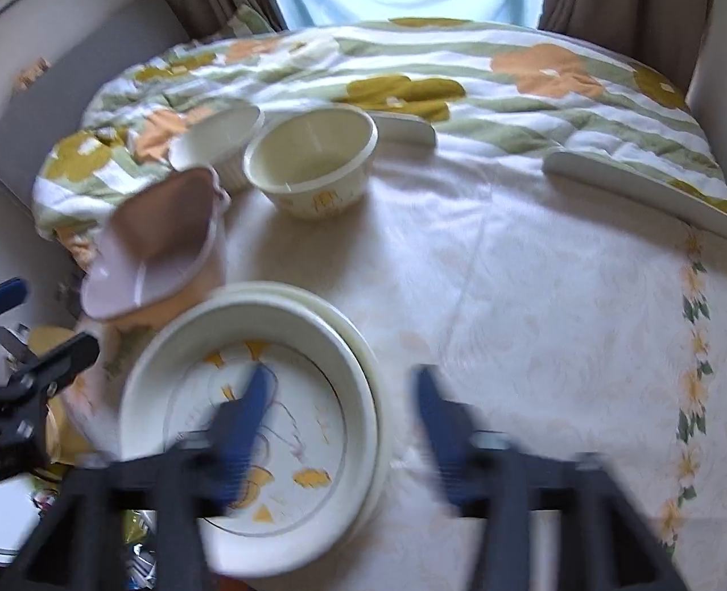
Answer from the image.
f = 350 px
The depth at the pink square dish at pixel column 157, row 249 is 13 in.
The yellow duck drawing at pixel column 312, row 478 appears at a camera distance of 7 in.
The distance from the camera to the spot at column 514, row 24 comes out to 37 in.
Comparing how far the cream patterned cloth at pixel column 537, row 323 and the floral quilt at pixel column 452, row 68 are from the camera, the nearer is the cream patterned cloth.
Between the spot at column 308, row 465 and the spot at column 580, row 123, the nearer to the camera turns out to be the spot at column 308, row 465.
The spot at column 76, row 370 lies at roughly 5 in from the camera.
